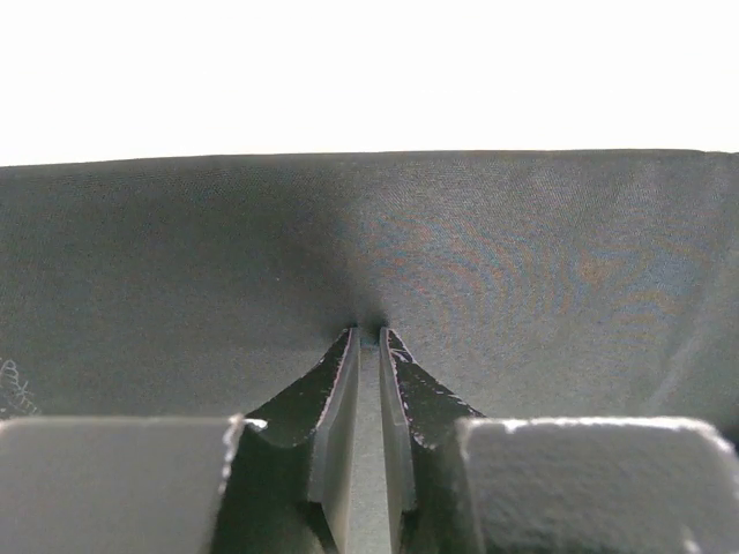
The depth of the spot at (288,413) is 0.08 m.
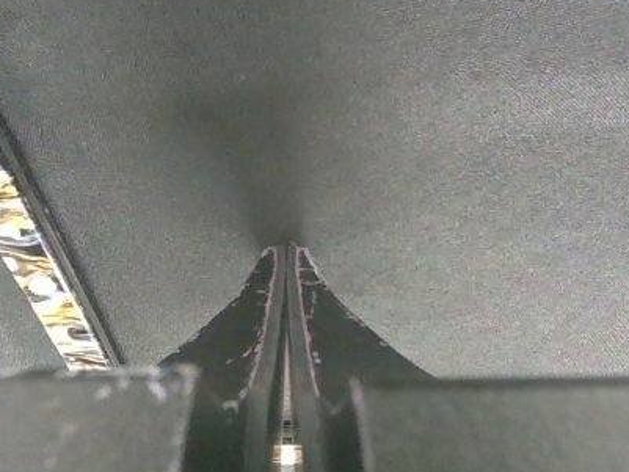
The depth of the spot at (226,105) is 0.12 m.
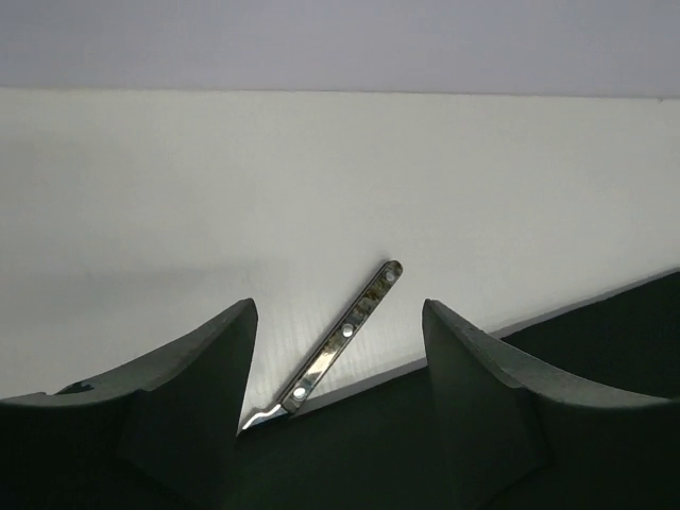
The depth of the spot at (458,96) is 0.32 m.
